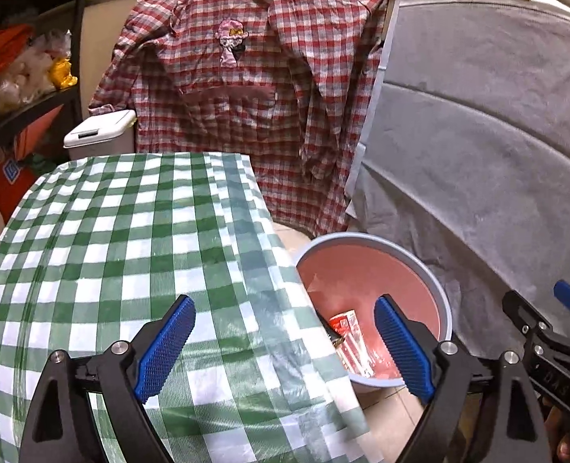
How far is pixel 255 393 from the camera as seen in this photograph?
0.167 metres

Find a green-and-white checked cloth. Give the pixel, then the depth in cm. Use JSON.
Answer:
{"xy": [124, 249], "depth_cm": 25.6}

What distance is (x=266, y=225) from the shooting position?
0.336 metres

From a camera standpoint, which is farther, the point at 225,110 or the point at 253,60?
the point at 225,110

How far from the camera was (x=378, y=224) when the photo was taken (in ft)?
1.646

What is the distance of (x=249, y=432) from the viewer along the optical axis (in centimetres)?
14.0

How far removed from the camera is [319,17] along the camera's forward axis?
415 mm

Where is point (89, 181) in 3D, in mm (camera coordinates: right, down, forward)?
(-359, -91, 344)

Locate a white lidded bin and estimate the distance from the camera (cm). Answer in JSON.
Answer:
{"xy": [99, 131], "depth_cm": 47.3}

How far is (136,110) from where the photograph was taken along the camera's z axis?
62.2cm

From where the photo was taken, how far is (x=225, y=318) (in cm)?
21.8

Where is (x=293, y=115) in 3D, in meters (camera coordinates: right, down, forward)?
(0.022, -0.308, 0.610)

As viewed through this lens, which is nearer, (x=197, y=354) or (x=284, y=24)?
(x=197, y=354)

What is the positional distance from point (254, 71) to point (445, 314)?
0.706 meters

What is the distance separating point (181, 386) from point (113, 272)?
14.9 centimetres

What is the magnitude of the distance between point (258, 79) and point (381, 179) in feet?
1.395

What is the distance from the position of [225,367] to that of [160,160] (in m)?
0.400

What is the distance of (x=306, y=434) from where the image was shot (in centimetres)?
14.4

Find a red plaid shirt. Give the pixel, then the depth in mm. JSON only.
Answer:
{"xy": [245, 87], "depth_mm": 599}

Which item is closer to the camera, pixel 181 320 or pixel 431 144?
pixel 181 320
